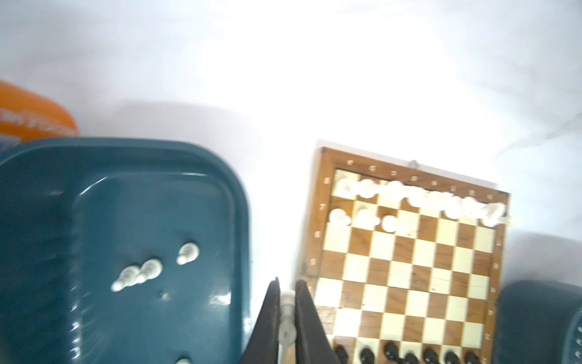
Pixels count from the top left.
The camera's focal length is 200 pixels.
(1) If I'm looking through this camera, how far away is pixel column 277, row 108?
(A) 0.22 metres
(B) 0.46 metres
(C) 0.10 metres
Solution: (A) 0.22 metres
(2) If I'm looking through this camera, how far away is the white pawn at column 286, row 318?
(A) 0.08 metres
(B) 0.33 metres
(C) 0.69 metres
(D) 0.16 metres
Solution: (A) 0.08 metres
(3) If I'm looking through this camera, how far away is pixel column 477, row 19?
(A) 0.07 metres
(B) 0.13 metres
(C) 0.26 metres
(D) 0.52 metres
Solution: (C) 0.26 metres
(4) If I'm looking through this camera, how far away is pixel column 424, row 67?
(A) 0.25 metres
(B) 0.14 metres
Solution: (A) 0.25 metres
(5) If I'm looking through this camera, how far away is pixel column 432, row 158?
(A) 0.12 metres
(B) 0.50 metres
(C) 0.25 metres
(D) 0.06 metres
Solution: (C) 0.25 metres
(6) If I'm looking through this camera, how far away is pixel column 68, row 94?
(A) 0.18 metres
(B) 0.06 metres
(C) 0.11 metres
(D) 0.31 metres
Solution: (A) 0.18 metres
